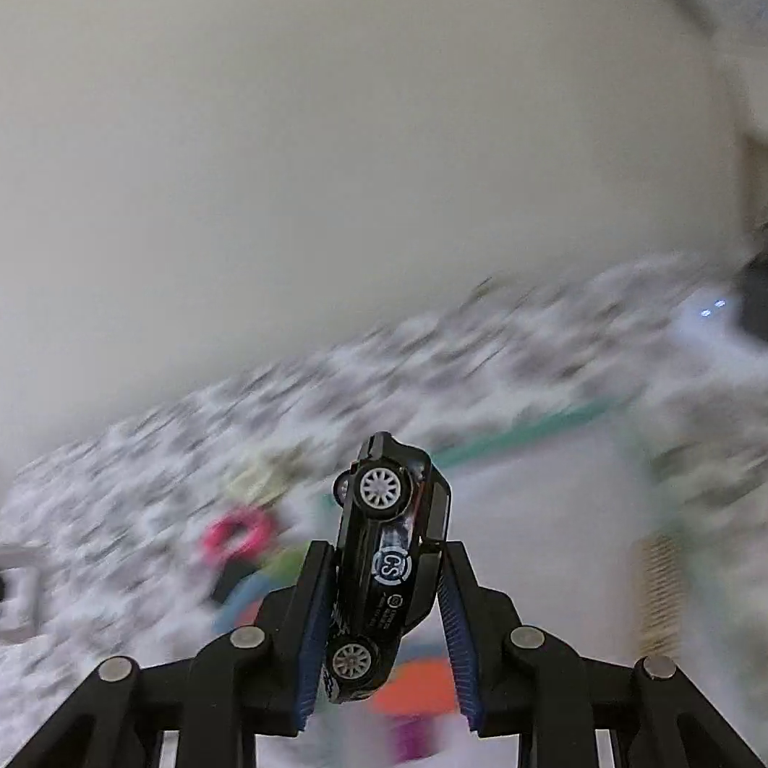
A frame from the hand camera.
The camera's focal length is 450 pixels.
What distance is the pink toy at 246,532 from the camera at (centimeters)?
38.8 cm
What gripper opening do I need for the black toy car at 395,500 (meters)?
0.025 m
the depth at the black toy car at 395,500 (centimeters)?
10.5 cm
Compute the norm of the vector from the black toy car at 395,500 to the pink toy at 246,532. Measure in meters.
0.318 m
